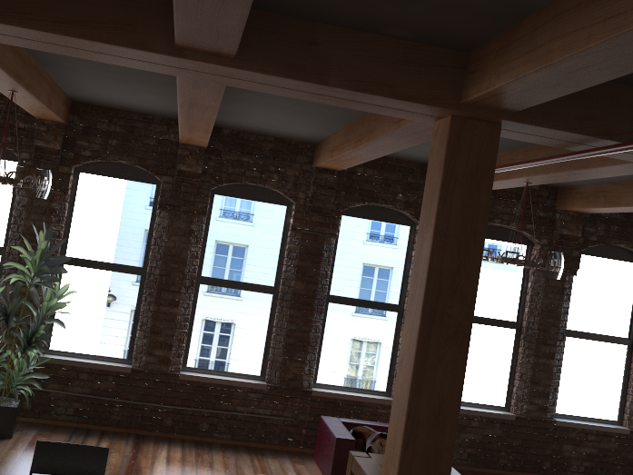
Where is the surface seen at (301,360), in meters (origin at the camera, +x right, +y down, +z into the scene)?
(-0.16, 1.36, 8.99)

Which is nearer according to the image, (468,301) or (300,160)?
(468,301)

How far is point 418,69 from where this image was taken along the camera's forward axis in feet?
13.4

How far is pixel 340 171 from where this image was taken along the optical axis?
8.97m

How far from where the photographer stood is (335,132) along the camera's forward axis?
774 centimetres

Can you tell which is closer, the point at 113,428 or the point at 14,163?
the point at 14,163

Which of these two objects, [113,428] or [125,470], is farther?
[113,428]

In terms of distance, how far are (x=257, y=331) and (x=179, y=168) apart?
79.6 inches

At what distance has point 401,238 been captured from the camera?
368 inches

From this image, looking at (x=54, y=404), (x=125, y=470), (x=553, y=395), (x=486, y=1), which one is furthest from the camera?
(x=553, y=395)

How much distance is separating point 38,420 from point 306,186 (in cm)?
375

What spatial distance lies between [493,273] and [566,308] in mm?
955

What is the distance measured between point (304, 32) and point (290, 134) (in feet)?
14.8

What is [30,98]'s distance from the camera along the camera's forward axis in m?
6.72

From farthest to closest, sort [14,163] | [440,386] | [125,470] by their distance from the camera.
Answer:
[125,470]
[14,163]
[440,386]

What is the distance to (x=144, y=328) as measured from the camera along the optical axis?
8738mm

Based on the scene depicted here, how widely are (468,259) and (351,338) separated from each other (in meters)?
5.10

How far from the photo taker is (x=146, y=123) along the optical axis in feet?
28.3

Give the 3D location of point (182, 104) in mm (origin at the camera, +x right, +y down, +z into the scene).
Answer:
(-950, -945, 5712)

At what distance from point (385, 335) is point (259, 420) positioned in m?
1.71

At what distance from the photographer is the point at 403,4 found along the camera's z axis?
3.49 meters

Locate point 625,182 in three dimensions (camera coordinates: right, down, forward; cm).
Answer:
(308, -55, 797)

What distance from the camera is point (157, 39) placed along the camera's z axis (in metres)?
3.87
